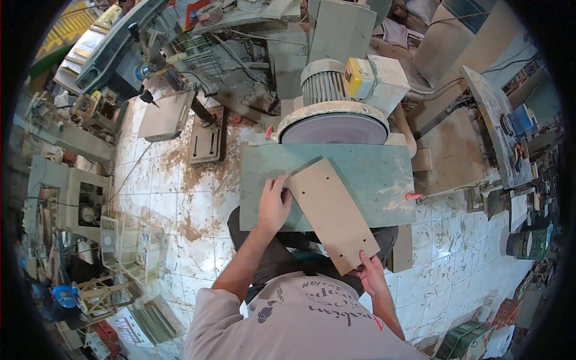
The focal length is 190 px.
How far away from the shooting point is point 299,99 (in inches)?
22.03

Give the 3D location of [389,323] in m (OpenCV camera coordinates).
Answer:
(0.258, 0.359, 0.320)

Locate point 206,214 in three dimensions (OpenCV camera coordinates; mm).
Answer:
(-532, 191, 1090)

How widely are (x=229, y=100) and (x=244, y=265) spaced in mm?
1194

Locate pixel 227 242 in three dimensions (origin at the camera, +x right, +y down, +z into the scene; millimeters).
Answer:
(-383, 359, 1058)

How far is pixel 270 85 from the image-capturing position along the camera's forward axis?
1.198 m

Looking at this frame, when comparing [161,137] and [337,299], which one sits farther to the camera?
[161,137]

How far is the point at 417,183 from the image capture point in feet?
3.310

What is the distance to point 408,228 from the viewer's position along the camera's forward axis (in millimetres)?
794

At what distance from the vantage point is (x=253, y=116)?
114.8 cm

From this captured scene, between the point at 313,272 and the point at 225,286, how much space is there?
280 millimetres

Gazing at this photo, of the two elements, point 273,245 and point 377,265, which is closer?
point 377,265

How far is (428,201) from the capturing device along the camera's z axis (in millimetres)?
1018

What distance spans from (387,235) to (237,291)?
1.679 ft

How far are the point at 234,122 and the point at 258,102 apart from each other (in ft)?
0.721

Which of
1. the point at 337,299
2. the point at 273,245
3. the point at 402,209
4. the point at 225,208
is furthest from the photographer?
the point at 225,208

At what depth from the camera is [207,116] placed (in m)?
1.072

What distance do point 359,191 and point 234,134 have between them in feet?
3.219

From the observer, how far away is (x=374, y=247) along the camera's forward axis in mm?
429

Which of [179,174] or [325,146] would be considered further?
[179,174]

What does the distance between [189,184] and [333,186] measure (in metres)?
1.042

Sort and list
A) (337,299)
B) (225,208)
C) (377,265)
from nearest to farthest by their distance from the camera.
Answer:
(337,299)
(377,265)
(225,208)

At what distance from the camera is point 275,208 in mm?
408
